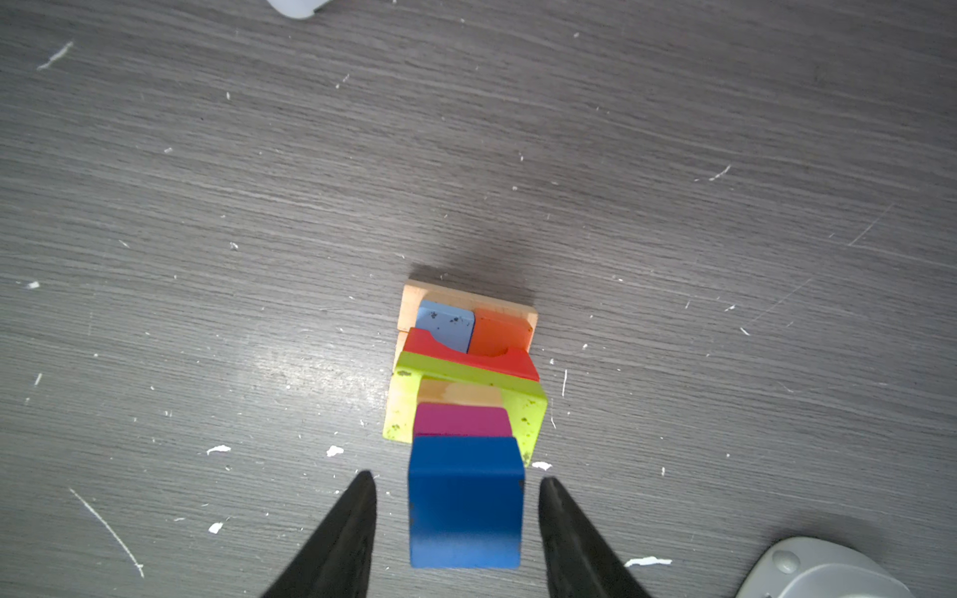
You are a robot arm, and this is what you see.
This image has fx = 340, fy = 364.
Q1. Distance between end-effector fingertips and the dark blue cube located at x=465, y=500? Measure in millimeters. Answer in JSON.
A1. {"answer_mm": 9}

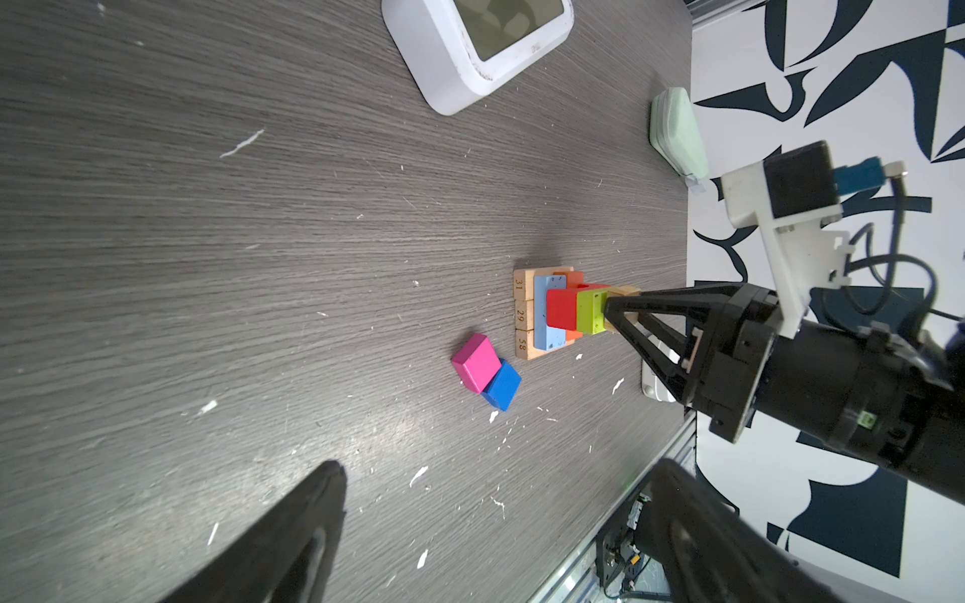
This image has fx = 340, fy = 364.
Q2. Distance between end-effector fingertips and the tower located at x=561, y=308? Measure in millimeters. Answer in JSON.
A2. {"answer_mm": 198}

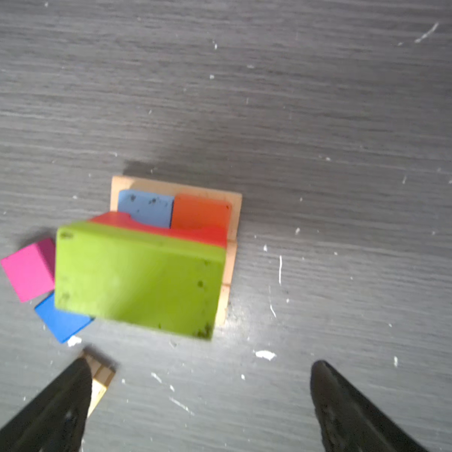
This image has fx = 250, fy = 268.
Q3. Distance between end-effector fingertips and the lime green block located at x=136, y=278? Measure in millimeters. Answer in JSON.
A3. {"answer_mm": 41}

